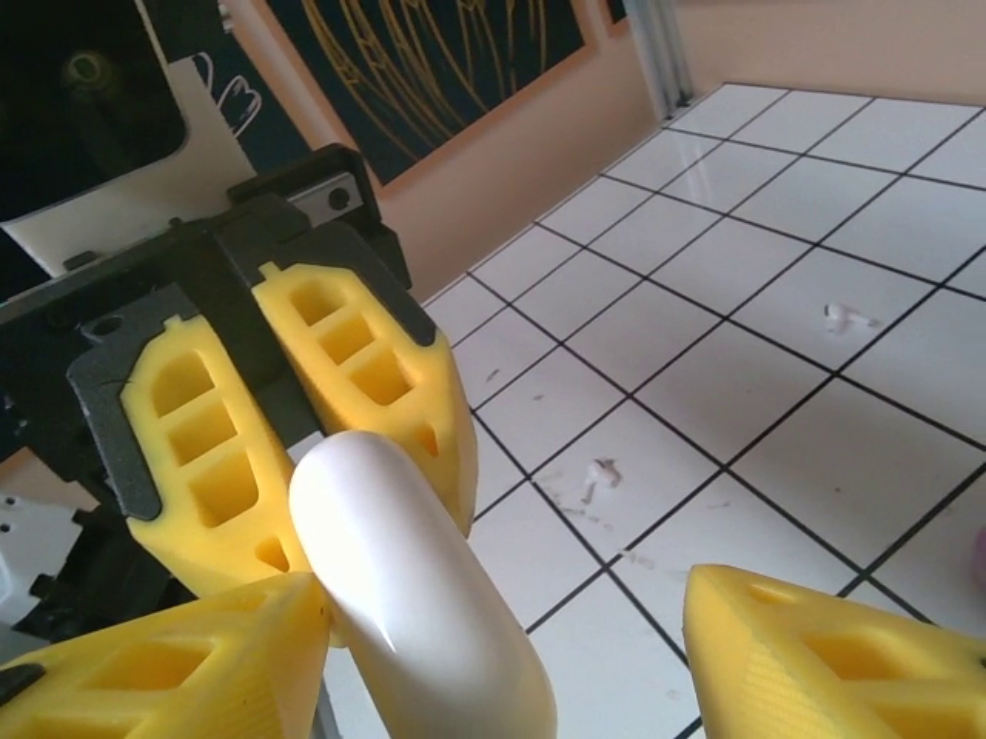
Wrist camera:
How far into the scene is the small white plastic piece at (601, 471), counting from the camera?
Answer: About 43.0 cm.
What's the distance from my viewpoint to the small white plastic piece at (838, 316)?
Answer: About 43.3 cm.
